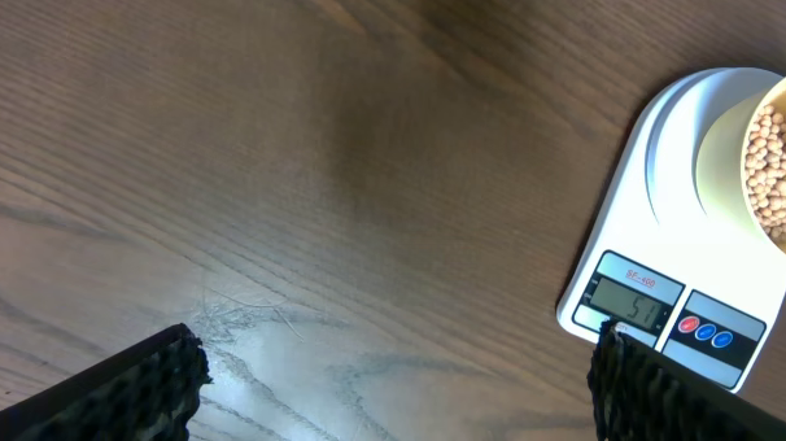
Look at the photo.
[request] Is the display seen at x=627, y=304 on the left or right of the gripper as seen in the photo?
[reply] My answer: right.
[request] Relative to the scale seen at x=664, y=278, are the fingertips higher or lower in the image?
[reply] The fingertips are lower in the image.
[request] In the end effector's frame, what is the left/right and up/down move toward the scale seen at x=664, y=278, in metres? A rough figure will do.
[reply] In the gripper's own frame, pointing the fingers straight at the scale seen at x=664, y=278 calls for a shift of 0.18 metres to the right and 0.10 metres down.
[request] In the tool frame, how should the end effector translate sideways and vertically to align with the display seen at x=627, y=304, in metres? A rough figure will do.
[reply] Aligning the claw with the display seen at x=627, y=304 in the gripper's own frame takes 0.15 metres to the right and 0.11 metres down.
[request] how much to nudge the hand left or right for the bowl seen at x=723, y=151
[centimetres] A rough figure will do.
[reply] For the bowl seen at x=723, y=151: 19 centimetres to the right.
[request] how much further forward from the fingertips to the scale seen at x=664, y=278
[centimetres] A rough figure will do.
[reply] Roughly 16 centimetres.
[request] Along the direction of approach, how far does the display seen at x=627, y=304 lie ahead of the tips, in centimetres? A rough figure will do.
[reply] The display seen at x=627, y=304: 16 centimetres.
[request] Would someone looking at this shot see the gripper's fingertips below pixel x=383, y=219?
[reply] Yes.
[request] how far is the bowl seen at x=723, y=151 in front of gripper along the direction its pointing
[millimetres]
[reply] Roughly 164 millimetres ahead of the tips.
